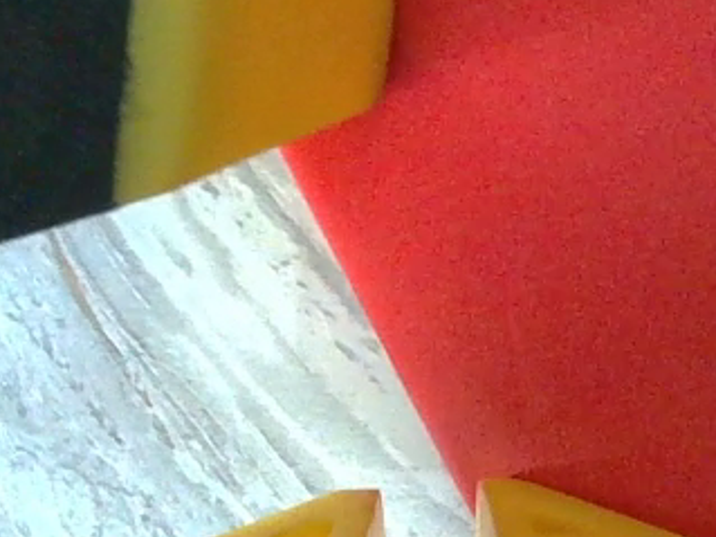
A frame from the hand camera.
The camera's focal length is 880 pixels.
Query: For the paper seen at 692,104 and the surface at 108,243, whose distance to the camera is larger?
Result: The surface at 108,243
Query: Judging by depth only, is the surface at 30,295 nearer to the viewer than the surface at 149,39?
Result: No
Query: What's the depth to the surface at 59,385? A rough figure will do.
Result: 0.15 m
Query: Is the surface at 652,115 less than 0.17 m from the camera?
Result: Yes
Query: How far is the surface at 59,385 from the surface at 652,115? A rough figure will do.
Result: 0.11 m
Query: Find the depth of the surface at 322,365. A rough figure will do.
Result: 0.11 m
